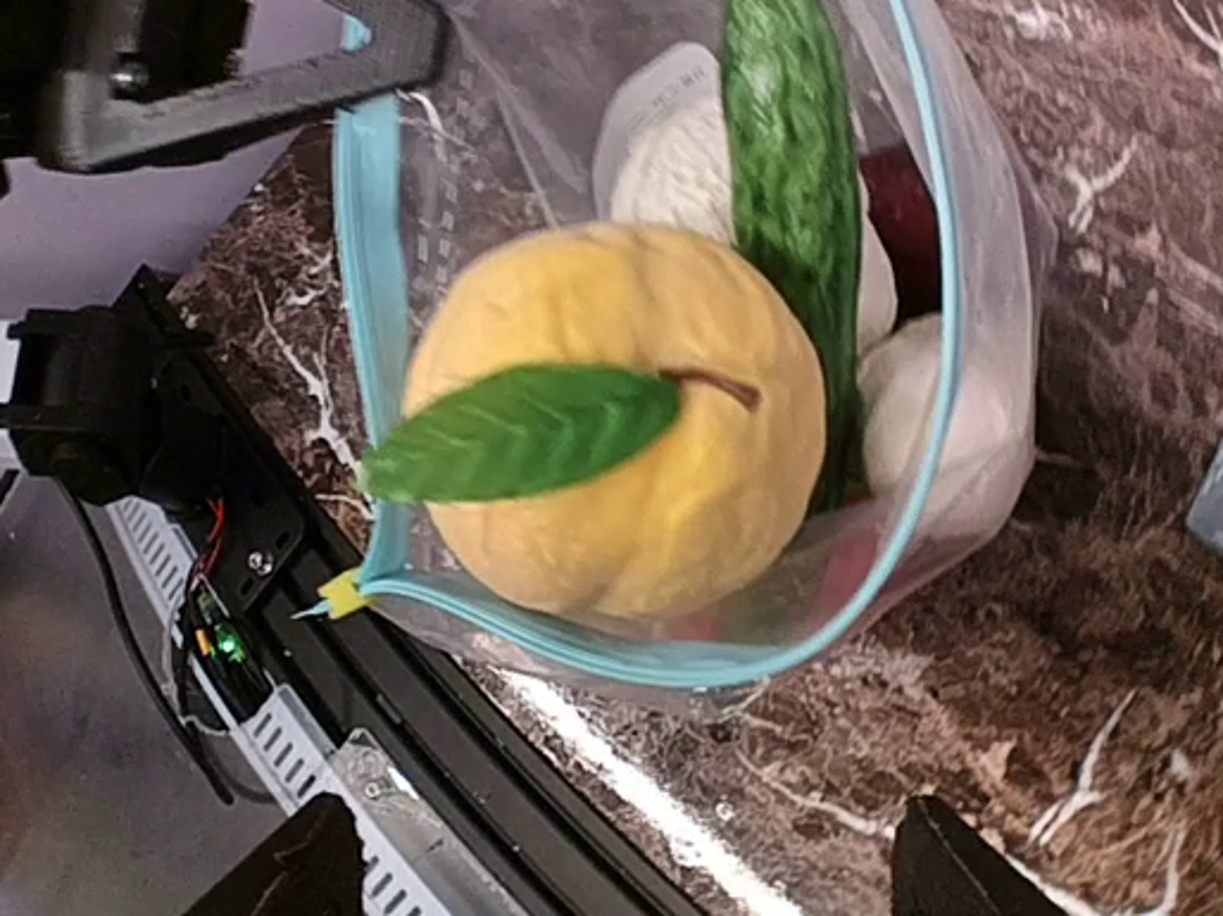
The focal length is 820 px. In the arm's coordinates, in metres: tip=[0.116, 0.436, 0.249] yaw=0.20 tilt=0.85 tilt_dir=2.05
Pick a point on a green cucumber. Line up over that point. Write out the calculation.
Green cucumber: at (798, 210)
Going straight down, the gripper lands at: (810, 759)
Offset right in the picture ≈ 0.025 m
Offset up in the picture ≈ 0.109 m
Picture right, in the arm's axes = (cos(yaw), sin(yaw)) = (cos(0.20), sin(0.20)) = (0.980, 0.199)
Picture up, in the arm's axes = (-sin(yaw), cos(yaw)) = (-0.199, 0.980)
Move = offset right × picture right + offset up × picture up = 0.025 × (0.980, 0.199) + 0.109 × (-0.199, 0.980) = (0.003, 0.112) m
Goal = tip + move = (0.116, 0.436) + (0.003, 0.112) = (0.119, 0.548) m
Distance to move = √(0.003² + 0.112²) = 0.112 m
Lined up before moving (within 0.02 m)? 0.112 ≥ 0.02, so no
